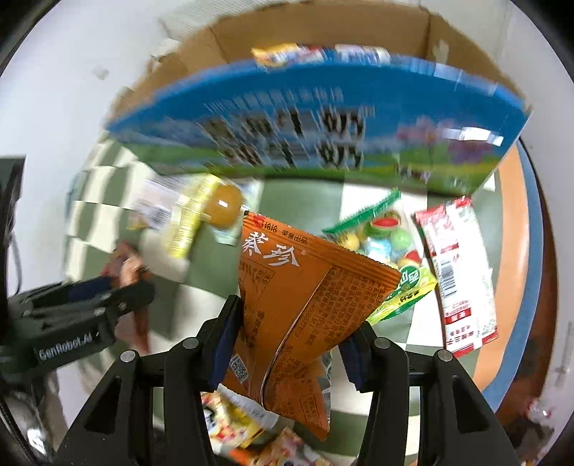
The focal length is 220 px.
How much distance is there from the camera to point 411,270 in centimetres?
14.7

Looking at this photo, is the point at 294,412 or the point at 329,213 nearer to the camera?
the point at 294,412

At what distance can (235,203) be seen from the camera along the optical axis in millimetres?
199

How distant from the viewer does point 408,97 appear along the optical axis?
8.0cm

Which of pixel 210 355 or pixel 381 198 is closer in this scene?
pixel 210 355

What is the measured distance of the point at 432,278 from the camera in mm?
145

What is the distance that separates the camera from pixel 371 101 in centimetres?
9.1

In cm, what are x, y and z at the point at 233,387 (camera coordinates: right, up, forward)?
(-3.1, -8.5, 10.8)

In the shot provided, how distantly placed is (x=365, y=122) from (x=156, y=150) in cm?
17.5

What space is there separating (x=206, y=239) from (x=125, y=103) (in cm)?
17.6

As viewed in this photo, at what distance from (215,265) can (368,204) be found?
14.8 cm

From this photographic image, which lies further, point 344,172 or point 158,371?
point 344,172

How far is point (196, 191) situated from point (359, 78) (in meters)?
0.173

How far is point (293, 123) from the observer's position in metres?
0.122

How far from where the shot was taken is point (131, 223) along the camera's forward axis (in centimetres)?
24.9

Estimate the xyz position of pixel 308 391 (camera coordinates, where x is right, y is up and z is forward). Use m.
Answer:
(0.011, -0.072, 0.089)

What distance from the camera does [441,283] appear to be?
5.71 inches

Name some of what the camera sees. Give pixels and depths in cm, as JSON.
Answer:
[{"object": "orange bag", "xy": [305, 305], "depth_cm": 8.1}, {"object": "candy bag", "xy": [387, 240], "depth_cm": 16.2}, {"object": "box", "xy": [323, 143], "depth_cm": 13.5}, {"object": "round orange snack", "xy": [224, 208], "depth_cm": 19.8}]
